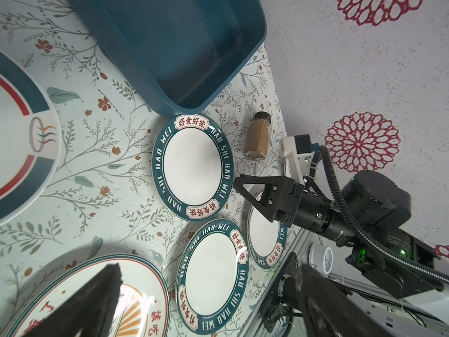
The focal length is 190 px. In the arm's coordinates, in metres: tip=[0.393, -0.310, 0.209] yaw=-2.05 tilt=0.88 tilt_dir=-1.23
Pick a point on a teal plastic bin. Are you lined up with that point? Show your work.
Teal plastic bin: pixel (187, 43)
Where the gripper would land if it went straight down: (105, 225)
Error right in the image ≈ 0.117 m
Error up in the image ≈ 0.301 m
Image right, in the arm's axes = (cos(yaw), sin(yaw)) = (cos(-2.05), sin(-2.05)) = (-0.461, -0.887)
Image up, in the arm's axes = (-sin(yaw), cos(yaw)) = (0.887, -0.461)
Move = error right × image right + error up × image up = 0.117 × (-0.461, -0.887) + 0.301 × (0.887, -0.461) = (0.213, -0.243) m
New position = tip + move = (0.393, -0.310) + (0.213, -0.243) = (0.606, -0.553) m
Length of the move = √(0.213² + (-0.243)²) = 0.323 m
Lined up (within 0.02 m)? 0.323 ≥ 0.02, so no
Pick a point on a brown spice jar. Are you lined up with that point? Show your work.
Brown spice jar: pixel (257, 137)
Where the gripper would land if it went straight down: (105, 225)
Error right in the image ≈ 0.295 m
Error up in the image ≈ 0.158 m
Image right, in the arm's axes = (cos(yaw), sin(yaw)) = (cos(-2.05), sin(-2.05)) = (-0.461, -0.887)
Image up, in the arm's axes = (-sin(yaw), cos(yaw)) = (0.887, -0.461)
Move = error right × image right + error up × image up = 0.295 × (-0.461, -0.887) + 0.158 × (0.887, -0.461) = (0.004, -0.335) m
New position = tip + move = (0.393, -0.310) + (0.004, -0.335) = (0.397, -0.645) m
Length of the move = √(0.004² + (-0.335)²) = 0.335 m
Lined up (within 0.02 m)? 0.335 ≥ 0.02, so no
